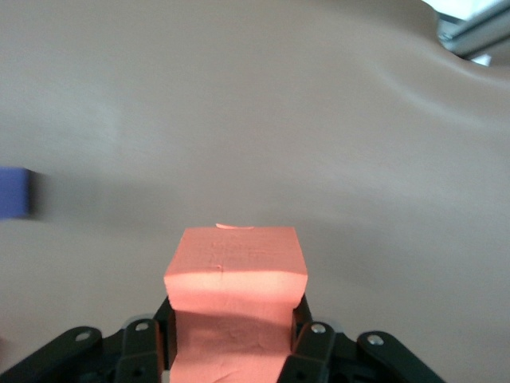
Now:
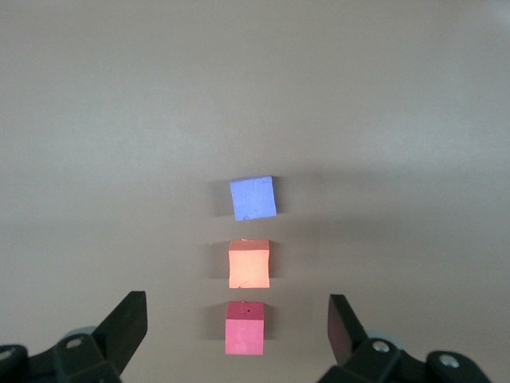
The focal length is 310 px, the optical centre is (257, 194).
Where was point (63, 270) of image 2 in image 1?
out of view
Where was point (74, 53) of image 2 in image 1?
out of view
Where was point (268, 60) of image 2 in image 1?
[43, 16]
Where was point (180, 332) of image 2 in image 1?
out of view
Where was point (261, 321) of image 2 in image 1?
out of view
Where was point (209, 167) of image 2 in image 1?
out of view
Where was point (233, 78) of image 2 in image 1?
out of view
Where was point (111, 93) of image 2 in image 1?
out of view
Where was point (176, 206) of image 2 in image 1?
out of view
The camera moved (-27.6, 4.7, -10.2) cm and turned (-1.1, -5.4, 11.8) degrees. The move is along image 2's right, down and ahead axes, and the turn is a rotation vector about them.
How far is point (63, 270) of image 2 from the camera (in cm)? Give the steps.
Match in image 1: out of view, so can't triangulate
Depth ≈ 52.2 cm
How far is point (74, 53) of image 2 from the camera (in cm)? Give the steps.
Match in image 1: out of view, so can't triangulate
Depth ≈ 48.2 cm
